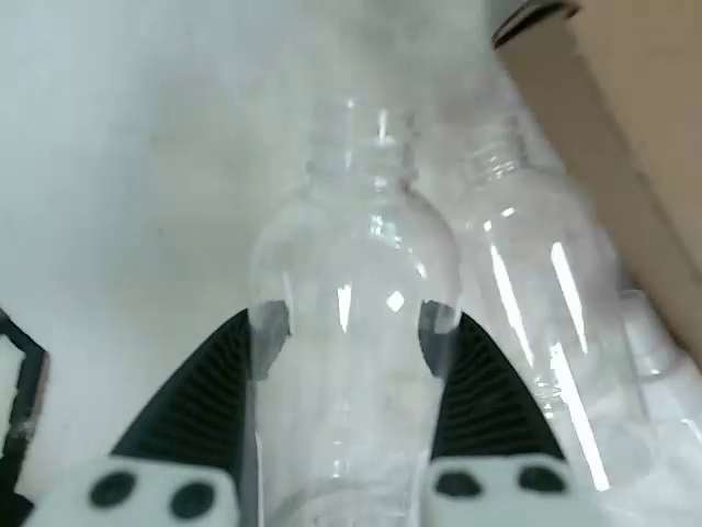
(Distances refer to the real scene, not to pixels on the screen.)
Distance (the spot at pixel [170, 278], the spot at pixel [514, 171]) - 4.7 inches.
Distance (the spot at pixel [586, 435], the spot at pixel [60, 80]) - 8.4 inches.
Distance (the spot at pixel [58, 123], the spot at pixel [540, 348]) - 6.8 inches.
